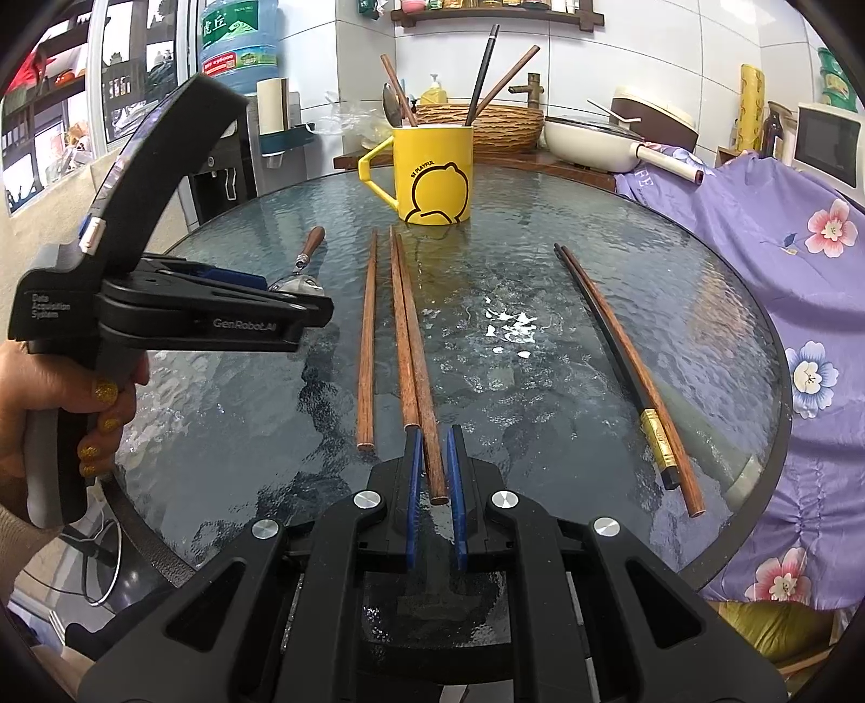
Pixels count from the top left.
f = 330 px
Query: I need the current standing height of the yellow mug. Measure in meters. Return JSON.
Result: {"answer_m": 0.098}
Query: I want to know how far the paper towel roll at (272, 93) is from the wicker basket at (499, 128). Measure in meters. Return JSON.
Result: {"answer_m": 0.627}
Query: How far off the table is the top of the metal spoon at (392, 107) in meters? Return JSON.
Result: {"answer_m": 0.148}
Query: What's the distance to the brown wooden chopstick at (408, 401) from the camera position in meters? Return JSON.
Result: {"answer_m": 0.146}
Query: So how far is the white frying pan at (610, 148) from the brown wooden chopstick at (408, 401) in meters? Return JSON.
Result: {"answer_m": 0.824}
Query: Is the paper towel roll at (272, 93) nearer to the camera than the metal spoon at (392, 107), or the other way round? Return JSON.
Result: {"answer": "metal spoon"}
